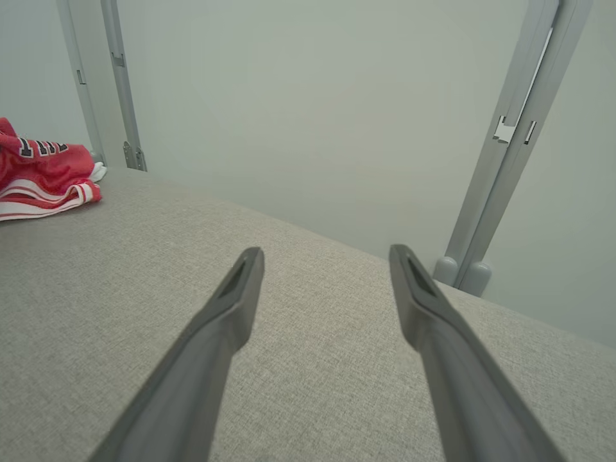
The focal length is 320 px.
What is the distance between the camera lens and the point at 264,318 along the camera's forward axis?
24.5cm

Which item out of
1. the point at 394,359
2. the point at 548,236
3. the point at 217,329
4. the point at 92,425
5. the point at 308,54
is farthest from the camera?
the point at 308,54

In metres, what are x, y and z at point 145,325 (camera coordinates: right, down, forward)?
(-0.119, 0.069, 0.231)

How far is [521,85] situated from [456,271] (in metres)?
0.32

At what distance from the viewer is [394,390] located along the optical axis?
20.1cm

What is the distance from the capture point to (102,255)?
0.979 feet

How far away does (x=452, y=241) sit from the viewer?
56.6 cm

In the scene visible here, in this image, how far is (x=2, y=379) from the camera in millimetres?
188

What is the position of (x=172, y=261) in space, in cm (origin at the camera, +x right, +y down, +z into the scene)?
(-12.8, 2.9, 29.9)

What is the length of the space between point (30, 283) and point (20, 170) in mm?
165

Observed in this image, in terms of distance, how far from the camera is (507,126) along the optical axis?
0.46 metres

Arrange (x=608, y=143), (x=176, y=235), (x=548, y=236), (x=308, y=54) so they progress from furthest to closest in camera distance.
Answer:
1. (x=308, y=54)
2. (x=548, y=236)
3. (x=608, y=143)
4. (x=176, y=235)

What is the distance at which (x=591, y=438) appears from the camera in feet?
0.60

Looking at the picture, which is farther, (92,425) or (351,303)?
(351,303)

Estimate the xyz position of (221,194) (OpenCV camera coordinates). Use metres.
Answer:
(-0.234, -0.099, 0.849)

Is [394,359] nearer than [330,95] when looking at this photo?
Yes

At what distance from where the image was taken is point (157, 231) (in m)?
0.34

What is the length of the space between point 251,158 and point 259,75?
18.1 centimetres

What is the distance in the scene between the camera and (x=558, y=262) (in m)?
0.50

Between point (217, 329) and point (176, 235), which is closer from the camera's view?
point (217, 329)

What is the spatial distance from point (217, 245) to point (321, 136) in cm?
37.4

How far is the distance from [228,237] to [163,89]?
66.1 cm

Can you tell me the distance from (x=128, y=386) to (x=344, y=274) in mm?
196
